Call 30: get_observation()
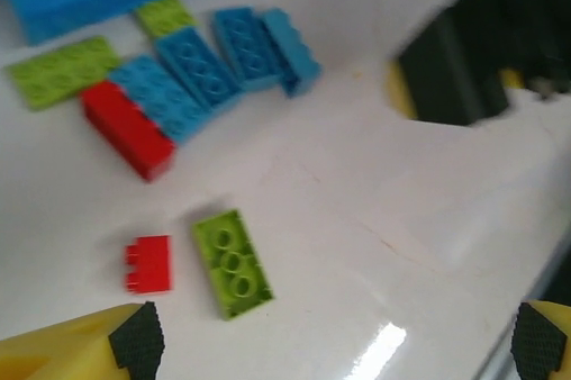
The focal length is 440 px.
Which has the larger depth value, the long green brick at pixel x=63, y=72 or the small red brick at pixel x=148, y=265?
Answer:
the long green brick
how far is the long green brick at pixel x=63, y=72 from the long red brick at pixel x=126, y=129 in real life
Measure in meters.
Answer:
~0.07 meters
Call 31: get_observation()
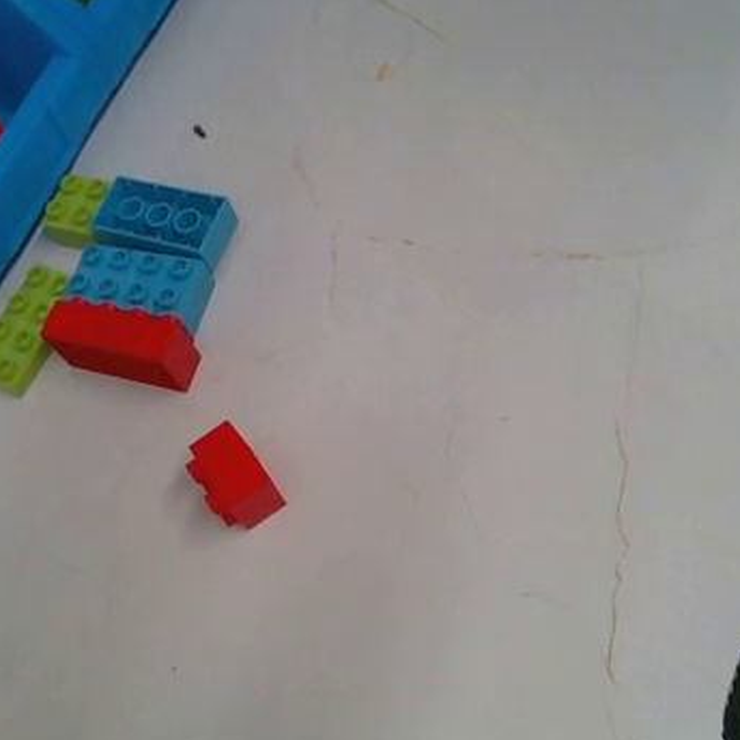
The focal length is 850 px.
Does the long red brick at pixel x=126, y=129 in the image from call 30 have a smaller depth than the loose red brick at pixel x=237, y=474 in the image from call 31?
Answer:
yes
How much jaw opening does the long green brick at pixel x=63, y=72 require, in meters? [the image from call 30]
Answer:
~0.03 meters
